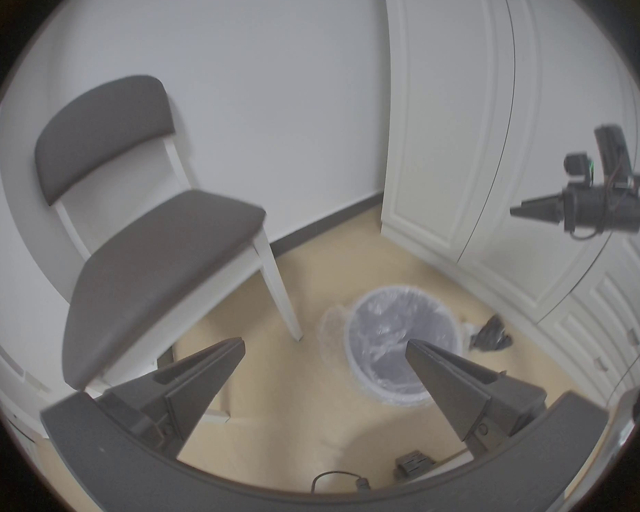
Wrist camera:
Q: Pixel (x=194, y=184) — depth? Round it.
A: Maybe 18 in.
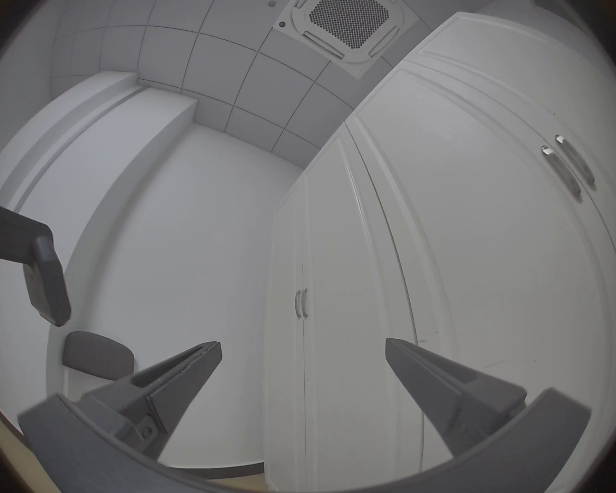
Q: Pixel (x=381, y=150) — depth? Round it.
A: Maybe 20 in.
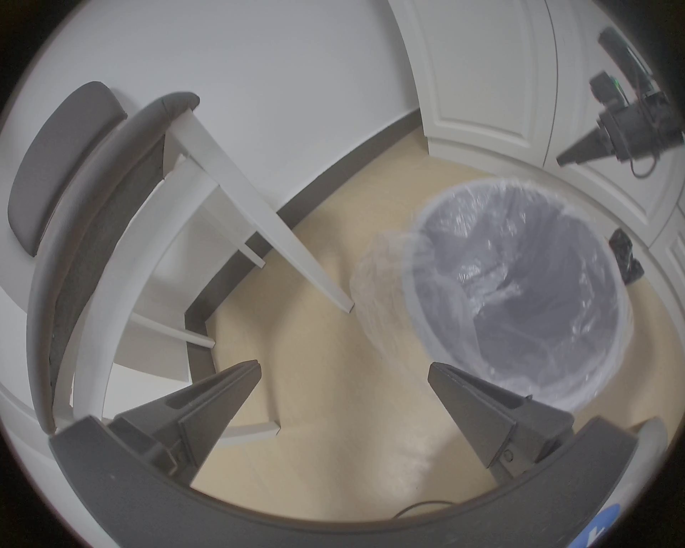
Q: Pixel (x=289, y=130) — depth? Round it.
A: Maybe 18 in.
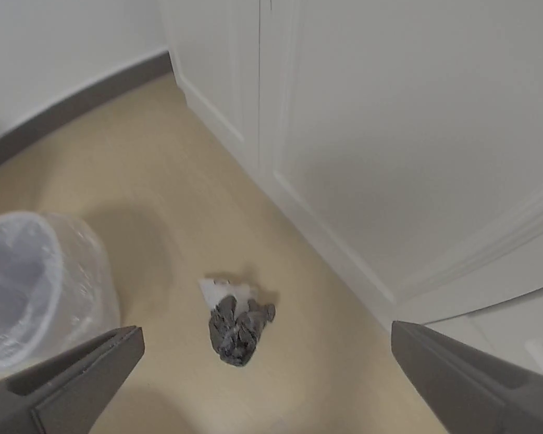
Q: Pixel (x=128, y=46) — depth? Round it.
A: Maybe 27 in.
